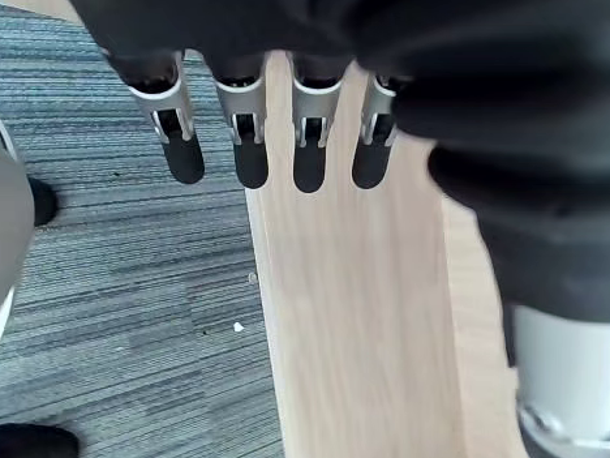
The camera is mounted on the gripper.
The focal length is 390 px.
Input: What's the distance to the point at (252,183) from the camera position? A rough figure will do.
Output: ~19 cm
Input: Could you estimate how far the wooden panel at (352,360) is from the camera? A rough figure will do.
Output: ~66 cm
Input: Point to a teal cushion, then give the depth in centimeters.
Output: no teal cushion in this image
